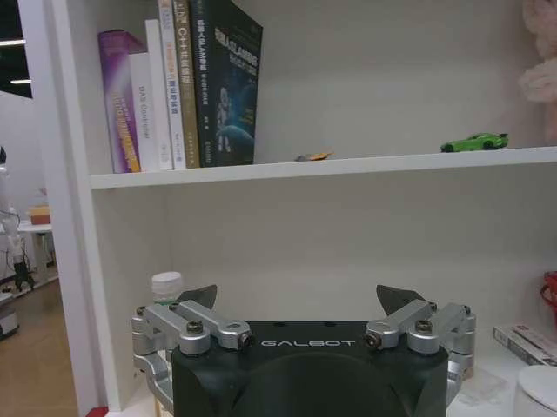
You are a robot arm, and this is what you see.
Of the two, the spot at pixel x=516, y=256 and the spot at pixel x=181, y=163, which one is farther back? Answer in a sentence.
The spot at pixel x=516, y=256 is more distant.
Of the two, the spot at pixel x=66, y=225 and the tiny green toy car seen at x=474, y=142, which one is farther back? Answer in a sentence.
The spot at pixel x=66, y=225 is more distant.
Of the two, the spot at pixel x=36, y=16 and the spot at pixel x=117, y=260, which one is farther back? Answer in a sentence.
The spot at pixel x=36, y=16 is more distant.
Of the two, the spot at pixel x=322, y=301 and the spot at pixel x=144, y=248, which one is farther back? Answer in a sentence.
The spot at pixel x=322, y=301 is more distant.
